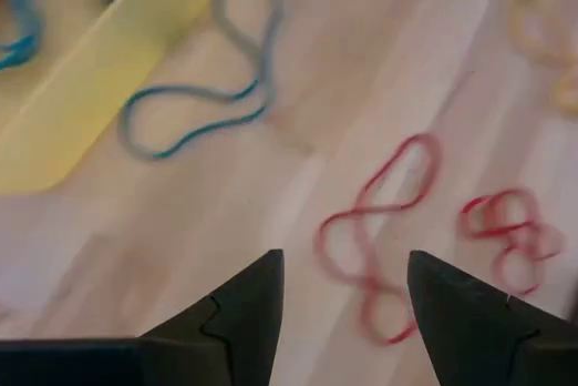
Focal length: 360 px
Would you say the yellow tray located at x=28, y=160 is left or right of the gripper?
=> Left.
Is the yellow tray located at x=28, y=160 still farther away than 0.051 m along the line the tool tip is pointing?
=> No.
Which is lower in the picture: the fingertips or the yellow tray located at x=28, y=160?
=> The fingertips.
